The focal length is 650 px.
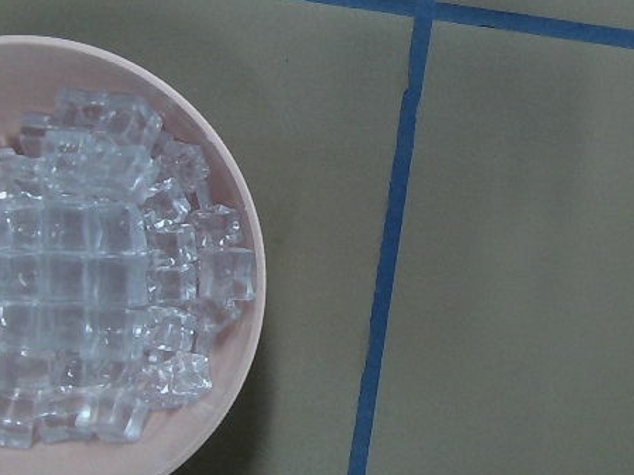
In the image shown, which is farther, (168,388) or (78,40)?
(78,40)

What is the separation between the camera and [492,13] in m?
0.358

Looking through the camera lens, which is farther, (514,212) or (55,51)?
(514,212)

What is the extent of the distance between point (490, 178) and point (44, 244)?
231mm

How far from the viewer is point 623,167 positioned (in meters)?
0.354

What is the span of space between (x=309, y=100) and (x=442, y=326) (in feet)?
0.483

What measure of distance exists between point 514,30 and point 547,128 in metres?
0.058

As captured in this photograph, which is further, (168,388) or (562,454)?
(562,454)

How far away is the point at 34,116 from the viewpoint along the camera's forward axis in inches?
12.91

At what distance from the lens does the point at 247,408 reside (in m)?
0.373

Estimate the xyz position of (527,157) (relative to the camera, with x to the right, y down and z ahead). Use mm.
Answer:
(118, -45, 358)

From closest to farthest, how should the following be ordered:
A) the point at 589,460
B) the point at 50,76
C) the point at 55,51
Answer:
the point at 55,51, the point at 50,76, the point at 589,460

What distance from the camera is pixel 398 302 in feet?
1.199

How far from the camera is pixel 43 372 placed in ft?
1.047

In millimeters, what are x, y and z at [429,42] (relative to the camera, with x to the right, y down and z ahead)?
(63, -109, 361)

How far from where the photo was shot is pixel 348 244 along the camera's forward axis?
1.203 feet

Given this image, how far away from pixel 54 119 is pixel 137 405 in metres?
0.142

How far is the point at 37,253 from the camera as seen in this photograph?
12.37 inches

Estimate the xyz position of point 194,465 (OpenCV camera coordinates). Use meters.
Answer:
(-0.069, 0.130, 0.376)

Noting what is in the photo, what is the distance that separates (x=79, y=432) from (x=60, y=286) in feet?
0.234

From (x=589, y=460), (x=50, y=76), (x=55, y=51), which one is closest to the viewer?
(x=55, y=51)

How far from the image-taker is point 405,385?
366 millimetres

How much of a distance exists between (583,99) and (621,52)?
33mm
